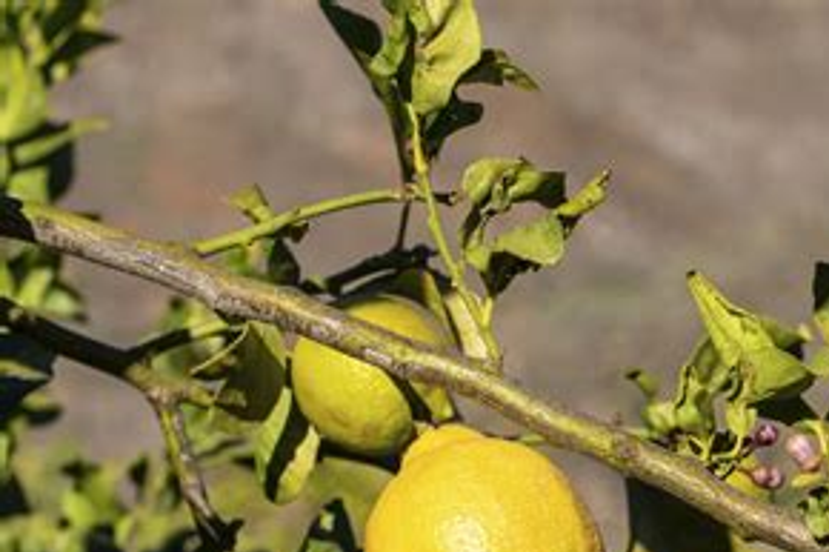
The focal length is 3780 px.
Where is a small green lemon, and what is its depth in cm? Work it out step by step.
Location: (367, 387)
Edges: (330, 439), (415, 304)
Size in pixels = sqrt((415 - 330)^2 + (439 - 304)^2) = 160 px
Real size: about 5.1 cm
Distance from the camera = focal length * real size / size in pixels = 3780 * 5.1 / 160 = 120.5 cm
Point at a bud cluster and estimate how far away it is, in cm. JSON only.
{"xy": [807, 459], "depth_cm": 114.6}
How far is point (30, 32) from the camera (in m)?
1.69
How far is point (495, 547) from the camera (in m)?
1.17
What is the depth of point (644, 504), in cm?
126.4
